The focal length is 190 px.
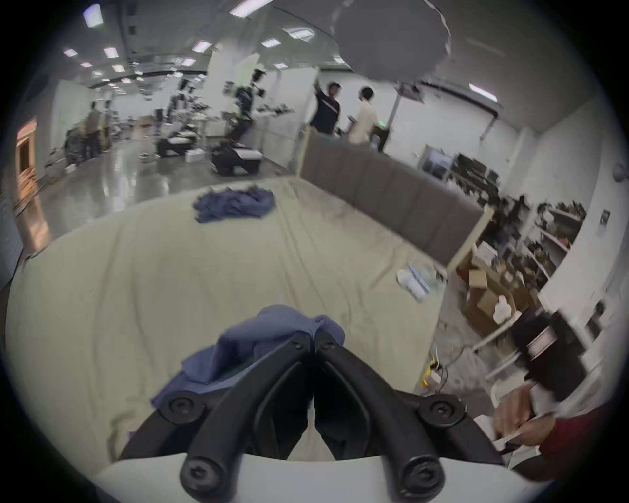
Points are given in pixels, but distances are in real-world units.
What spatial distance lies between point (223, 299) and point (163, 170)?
115.56 inches

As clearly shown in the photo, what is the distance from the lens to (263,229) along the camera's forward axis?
0.660m

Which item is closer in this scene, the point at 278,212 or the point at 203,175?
the point at 278,212

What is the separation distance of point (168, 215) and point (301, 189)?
752 millimetres

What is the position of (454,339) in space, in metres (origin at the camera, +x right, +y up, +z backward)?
(1.163, -0.728, -1.154)

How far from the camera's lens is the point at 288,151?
267.5cm

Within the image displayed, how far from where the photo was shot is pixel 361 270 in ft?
2.040

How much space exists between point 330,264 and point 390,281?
0.224 meters

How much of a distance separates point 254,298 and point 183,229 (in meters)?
0.384

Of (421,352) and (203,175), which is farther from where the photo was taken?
(203,175)

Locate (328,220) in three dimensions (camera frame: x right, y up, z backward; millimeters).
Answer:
(62, 146, -838)

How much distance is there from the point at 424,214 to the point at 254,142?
3.623 meters

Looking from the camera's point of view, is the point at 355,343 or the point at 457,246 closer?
the point at 355,343

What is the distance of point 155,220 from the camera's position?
21.07 inches

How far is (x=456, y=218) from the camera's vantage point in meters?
0.697

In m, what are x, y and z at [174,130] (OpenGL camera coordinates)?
(-2.696, 2.362, -2.394)

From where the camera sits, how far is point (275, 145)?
283.9 cm

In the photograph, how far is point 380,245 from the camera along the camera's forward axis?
789 millimetres

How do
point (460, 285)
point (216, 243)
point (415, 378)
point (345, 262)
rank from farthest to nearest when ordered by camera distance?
1. point (460, 285)
2. point (345, 262)
3. point (216, 243)
4. point (415, 378)

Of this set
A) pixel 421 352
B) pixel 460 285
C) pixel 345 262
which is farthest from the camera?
pixel 460 285

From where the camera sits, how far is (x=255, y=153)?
229.6cm

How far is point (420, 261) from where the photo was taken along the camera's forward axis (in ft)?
2.576

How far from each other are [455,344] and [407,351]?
126.7 cm
